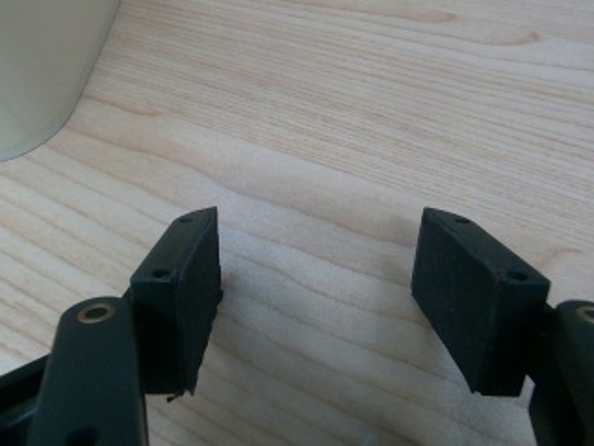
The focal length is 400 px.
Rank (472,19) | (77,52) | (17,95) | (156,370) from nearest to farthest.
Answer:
1. (156,370)
2. (17,95)
3. (77,52)
4. (472,19)

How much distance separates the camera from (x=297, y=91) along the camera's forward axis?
0.486 feet

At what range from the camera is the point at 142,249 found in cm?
11.5

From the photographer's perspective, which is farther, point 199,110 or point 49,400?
point 199,110

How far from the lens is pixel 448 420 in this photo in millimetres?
96

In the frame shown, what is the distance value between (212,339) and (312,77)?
10.2 cm

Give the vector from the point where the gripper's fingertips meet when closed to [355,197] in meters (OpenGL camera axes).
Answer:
(0.015, 0.014, -0.013)

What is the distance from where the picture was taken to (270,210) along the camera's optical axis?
0.403ft

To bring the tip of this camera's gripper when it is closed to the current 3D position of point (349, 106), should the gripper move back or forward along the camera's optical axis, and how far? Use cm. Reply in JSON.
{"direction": "forward", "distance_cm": 3.2}

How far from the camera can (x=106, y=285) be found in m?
0.109

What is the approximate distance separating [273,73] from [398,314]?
9.9 cm

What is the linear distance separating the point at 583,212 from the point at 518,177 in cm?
2.1

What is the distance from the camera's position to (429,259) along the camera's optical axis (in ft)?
0.291

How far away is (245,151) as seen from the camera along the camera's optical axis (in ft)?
0.439

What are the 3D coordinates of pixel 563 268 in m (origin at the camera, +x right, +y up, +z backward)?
(0.074, -0.013, -0.116)

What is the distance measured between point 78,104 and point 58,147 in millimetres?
20

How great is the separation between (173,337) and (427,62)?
0.141 meters

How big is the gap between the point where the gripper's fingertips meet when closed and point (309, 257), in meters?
0.004

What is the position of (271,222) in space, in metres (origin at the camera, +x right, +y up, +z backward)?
(-0.008, 0.000, -0.121)

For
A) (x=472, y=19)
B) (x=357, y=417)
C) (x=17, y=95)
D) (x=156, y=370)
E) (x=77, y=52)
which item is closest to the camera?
(x=156, y=370)

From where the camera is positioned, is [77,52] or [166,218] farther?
[77,52]

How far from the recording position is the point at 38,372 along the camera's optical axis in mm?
62

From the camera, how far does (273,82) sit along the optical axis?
5.92 inches

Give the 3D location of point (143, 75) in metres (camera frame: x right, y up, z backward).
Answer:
(-0.059, 0.056, -0.151)

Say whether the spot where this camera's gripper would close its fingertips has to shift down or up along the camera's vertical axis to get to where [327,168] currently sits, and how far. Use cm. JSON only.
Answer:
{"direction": "up", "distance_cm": 2.4}

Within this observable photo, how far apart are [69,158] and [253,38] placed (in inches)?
3.36
